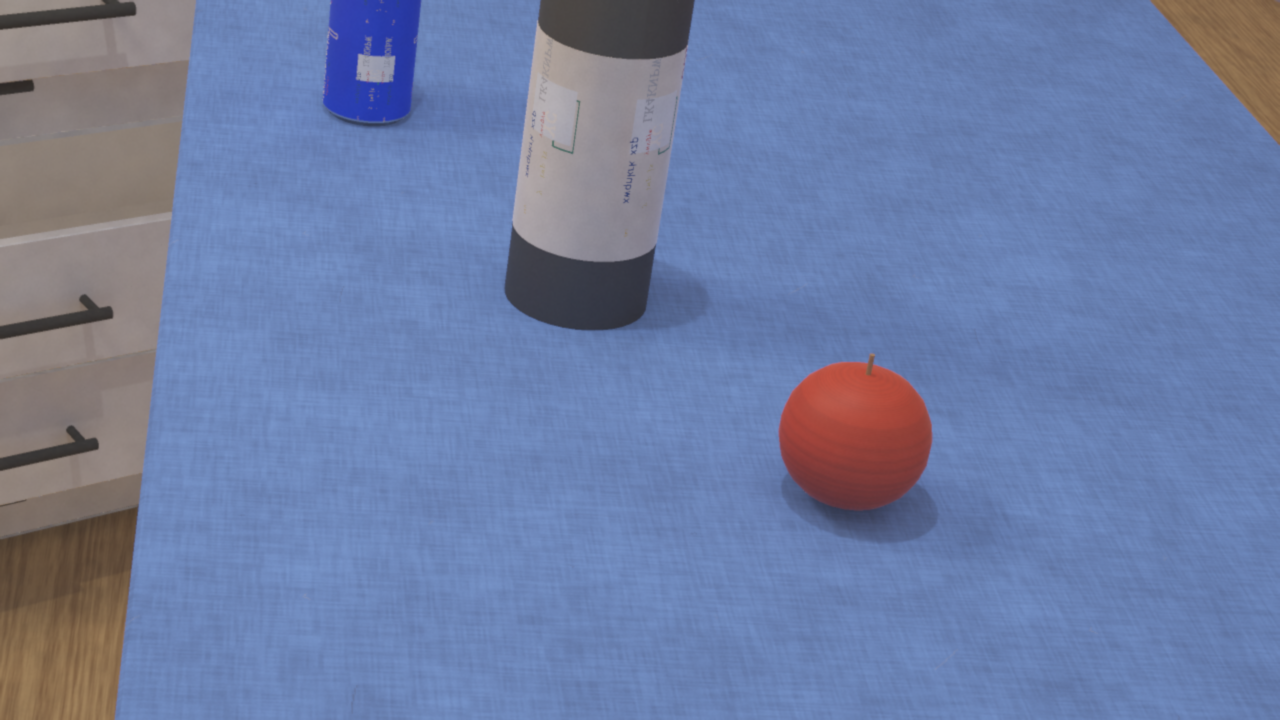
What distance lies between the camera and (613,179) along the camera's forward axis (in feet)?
3.82

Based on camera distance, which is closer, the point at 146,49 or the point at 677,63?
the point at 677,63

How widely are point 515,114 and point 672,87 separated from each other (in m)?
0.30

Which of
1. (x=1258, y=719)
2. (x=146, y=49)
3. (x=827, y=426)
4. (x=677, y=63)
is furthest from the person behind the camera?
(x=146, y=49)

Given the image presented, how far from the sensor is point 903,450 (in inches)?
41.30

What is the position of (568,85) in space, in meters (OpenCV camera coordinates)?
(-0.035, -0.135, 1.144)

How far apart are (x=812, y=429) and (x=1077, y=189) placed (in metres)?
0.48

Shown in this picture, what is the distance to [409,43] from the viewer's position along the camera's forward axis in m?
1.38

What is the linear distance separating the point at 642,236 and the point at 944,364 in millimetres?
175

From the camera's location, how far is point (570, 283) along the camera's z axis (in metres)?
1.19

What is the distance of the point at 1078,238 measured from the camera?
54.98 inches

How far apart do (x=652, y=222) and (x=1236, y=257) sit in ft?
1.35

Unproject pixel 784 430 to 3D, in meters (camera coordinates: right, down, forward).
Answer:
(0.066, 0.032, 1.067)

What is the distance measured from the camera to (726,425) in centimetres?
113.6

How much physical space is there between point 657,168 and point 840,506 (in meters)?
0.21

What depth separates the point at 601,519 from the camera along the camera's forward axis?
104.5cm

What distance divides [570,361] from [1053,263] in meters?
0.34

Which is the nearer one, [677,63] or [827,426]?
[827,426]

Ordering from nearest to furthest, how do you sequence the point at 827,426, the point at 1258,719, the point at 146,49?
the point at 1258,719 < the point at 827,426 < the point at 146,49

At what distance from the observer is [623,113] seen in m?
1.15

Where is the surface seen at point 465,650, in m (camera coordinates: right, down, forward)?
(-0.071, 0.117, 0.944)

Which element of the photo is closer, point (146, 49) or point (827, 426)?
point (827, 426)

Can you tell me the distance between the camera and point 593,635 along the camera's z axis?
96.5 centimetres
